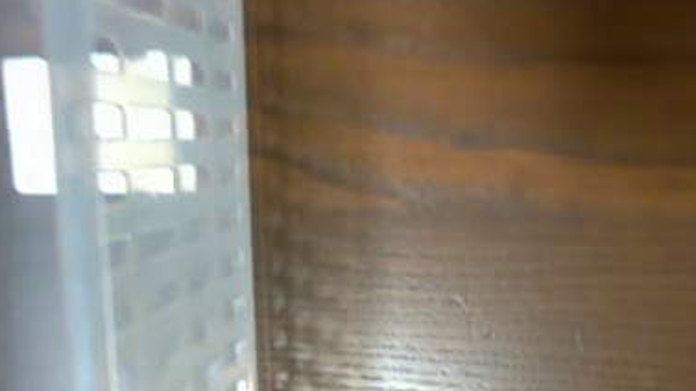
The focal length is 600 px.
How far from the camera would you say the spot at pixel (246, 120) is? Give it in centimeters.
20.3
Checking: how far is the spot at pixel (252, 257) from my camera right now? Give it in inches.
8.2
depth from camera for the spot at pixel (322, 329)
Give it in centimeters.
20.3
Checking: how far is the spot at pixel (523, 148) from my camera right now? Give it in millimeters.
180
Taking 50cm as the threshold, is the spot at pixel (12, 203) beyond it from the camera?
No
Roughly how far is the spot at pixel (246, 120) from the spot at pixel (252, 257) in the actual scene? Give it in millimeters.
45
